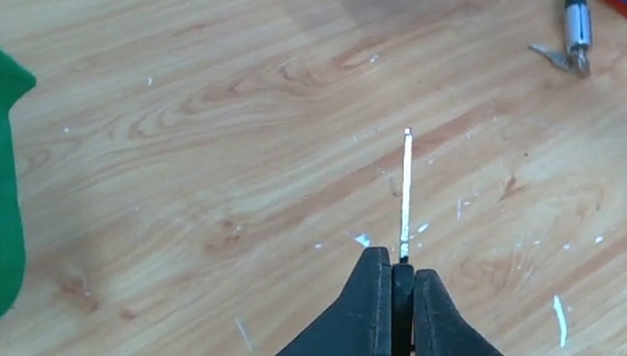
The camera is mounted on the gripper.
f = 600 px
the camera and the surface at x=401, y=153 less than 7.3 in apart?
No.
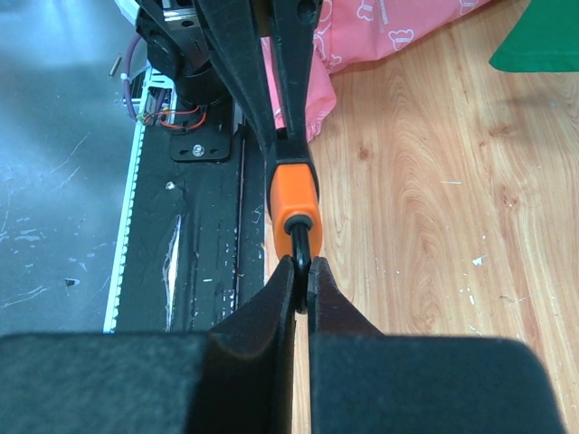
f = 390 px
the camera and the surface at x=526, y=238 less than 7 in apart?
No.
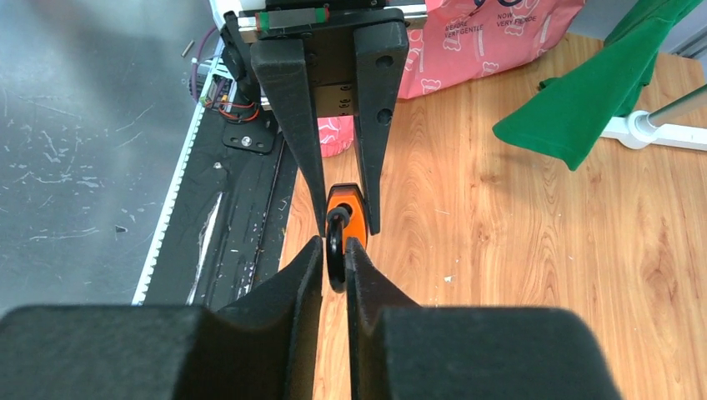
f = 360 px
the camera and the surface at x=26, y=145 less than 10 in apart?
No.
